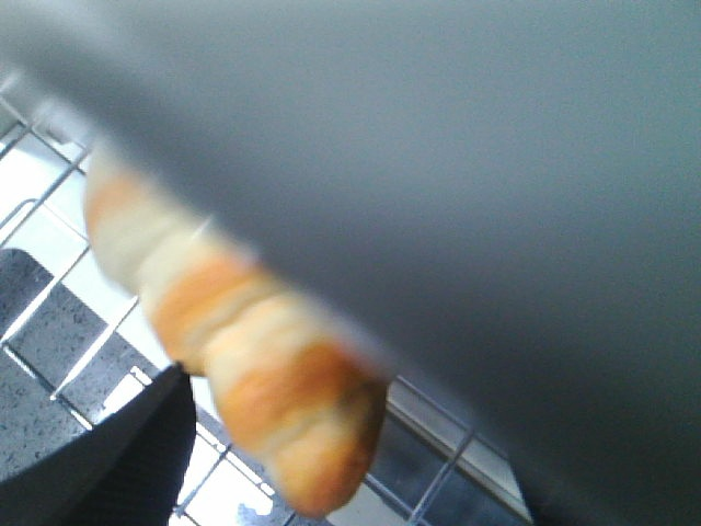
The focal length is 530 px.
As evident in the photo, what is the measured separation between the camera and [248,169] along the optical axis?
10.9 centimetres

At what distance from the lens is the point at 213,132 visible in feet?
0.361

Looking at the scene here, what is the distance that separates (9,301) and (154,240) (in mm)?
154

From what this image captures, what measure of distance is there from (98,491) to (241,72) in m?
0.076

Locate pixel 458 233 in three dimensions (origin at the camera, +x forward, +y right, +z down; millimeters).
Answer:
(99, 19, -3)

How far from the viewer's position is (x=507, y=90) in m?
0.095

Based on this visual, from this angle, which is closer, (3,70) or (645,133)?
(645,133)

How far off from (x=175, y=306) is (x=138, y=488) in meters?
0.034

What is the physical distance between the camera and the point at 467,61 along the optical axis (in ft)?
0.314

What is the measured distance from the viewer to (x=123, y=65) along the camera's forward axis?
11.5cm

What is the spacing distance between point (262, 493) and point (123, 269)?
0.115 metres

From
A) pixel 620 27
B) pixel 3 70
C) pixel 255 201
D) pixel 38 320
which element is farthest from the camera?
pixel 38 320

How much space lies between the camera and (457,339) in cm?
10.5

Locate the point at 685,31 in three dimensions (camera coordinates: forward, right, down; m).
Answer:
(0.086, 0.053, -0.035)

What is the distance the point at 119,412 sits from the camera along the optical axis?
9.0 cm

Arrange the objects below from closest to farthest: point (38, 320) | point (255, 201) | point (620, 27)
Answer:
point (620, 27)
point (255, 201)
point (38, 320)

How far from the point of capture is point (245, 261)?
10.5 cm

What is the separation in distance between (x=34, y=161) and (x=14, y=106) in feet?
0.070

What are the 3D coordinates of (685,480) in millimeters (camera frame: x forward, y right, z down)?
(69, 42, 29)

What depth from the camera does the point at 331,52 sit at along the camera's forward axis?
0.102 m

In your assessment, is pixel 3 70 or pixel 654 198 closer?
pixel 654 198

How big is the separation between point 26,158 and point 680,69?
218mm
